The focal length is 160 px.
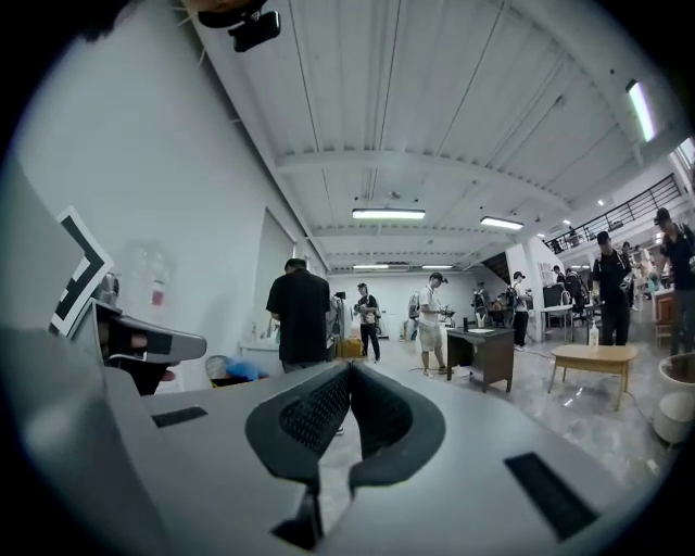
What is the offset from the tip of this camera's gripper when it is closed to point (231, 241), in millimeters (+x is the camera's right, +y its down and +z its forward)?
(-1103, -403, 1206)

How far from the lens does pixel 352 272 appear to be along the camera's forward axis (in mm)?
5570

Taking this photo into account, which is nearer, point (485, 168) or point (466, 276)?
point (485, 168)

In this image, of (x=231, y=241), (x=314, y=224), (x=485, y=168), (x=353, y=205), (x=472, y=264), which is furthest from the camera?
(x=472, y=264)

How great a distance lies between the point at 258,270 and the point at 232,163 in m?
1.36

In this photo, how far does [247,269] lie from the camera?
1.56 meters

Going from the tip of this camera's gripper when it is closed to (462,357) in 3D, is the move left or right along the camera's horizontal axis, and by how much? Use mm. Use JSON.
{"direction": "right", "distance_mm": 1671}

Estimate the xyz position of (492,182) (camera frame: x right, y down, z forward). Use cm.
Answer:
(239.0, -164.0, 205.1)

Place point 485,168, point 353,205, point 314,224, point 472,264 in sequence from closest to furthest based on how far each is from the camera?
1. point 485,168
2. point 353,205
3. point 314,224
4. point 472,264

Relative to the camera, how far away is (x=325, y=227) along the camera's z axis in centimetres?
384.7

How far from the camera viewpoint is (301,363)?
112.0 cm

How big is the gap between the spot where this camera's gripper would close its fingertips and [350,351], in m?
3.62

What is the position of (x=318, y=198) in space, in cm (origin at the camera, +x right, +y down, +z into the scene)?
(-58.9, -145.0, 273.9)

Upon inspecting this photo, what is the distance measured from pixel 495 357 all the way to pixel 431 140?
269.2 cm

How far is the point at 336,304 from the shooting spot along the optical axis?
1781mm

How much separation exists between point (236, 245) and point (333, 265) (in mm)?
3877

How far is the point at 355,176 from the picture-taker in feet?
7.37

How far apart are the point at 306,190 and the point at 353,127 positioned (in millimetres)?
1327

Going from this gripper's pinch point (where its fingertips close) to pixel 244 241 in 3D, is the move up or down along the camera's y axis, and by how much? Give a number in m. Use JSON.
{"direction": "up", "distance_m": 0.446}

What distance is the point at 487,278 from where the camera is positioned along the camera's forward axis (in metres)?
5.18

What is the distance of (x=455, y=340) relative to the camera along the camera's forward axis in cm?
214.9

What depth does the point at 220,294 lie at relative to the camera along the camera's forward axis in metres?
1.16

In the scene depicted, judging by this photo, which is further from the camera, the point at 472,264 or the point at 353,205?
the point at 472,264

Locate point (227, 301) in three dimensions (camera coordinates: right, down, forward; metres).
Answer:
(-1.087, 0.193, 1.238)

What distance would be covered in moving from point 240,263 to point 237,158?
1.08m

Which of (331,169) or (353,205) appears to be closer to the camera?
(331,169)

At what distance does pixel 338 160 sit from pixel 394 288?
4.52m
